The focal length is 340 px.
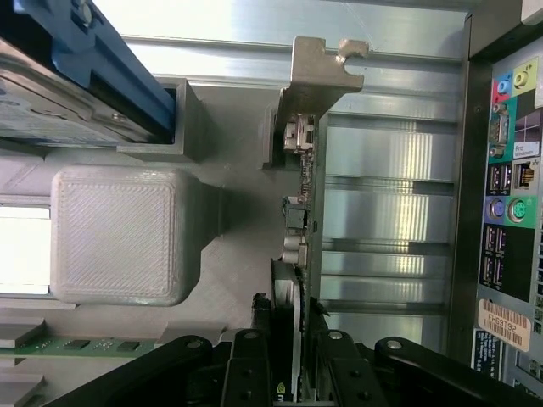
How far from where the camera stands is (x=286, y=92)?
0.312 ft

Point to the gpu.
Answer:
[299,195]

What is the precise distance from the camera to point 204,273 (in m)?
0.206

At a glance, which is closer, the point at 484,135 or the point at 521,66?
the point at 521,66

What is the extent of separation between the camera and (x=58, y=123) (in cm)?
12.9

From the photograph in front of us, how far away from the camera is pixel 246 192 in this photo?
8.07 inches

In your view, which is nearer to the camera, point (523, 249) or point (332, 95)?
point (332, 95)

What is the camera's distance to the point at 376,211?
0.213 metres

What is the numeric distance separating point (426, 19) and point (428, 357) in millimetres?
205

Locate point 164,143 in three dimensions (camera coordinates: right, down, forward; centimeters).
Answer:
(-5.2, -3.1, 16.4)

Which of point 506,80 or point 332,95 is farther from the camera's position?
point 506,80

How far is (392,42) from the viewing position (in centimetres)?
20.9

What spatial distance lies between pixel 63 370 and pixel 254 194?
0.161 m

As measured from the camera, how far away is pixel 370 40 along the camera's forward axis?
209mm

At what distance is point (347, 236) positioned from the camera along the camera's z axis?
0.214 meters

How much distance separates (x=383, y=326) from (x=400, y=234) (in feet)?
0.200

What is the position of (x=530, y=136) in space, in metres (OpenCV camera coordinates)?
(0.130, -0.035, 0.166)
